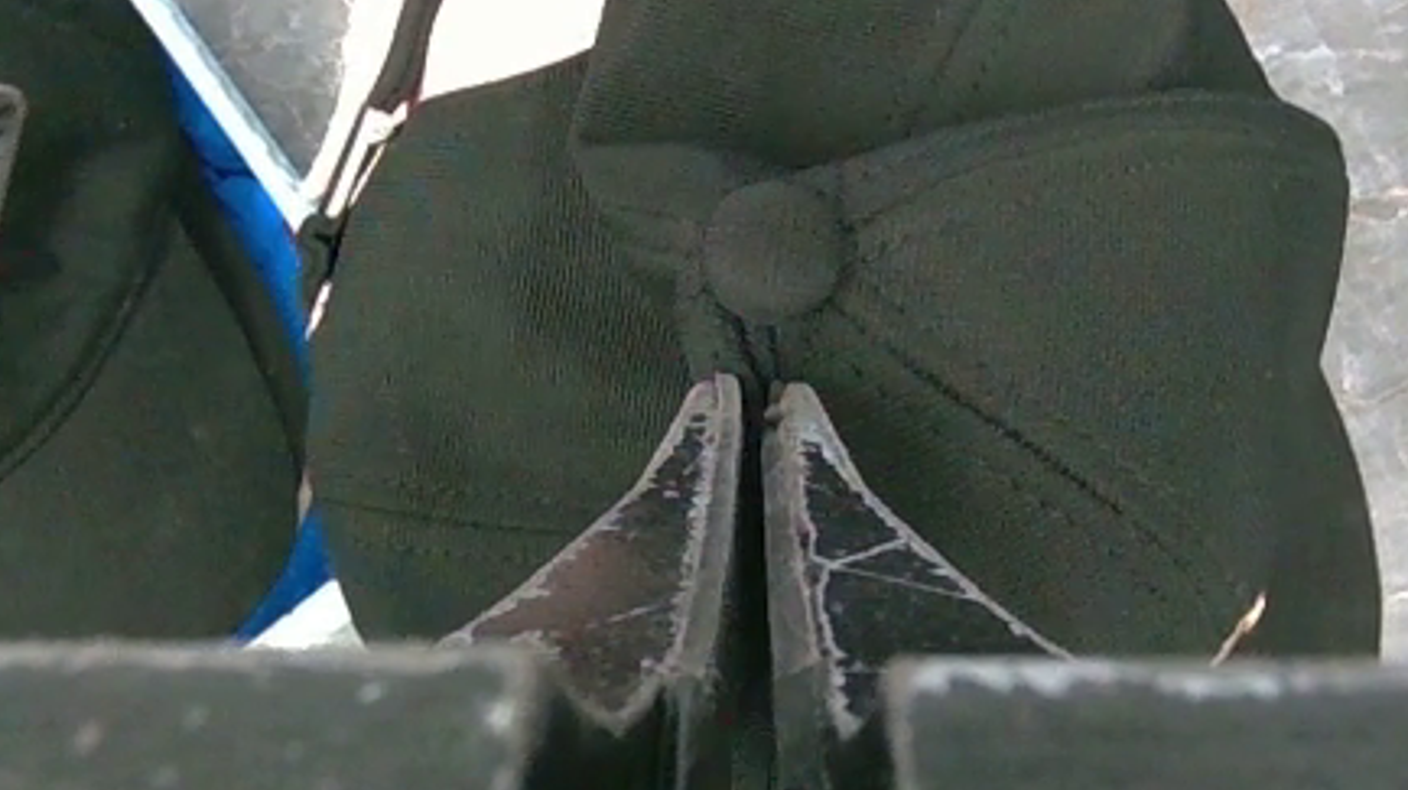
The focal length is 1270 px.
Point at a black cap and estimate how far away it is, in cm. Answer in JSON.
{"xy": [918, 134], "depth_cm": 18.1}
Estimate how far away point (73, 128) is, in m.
0.356
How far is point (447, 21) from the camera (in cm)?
21.3
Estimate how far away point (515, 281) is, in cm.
19.2
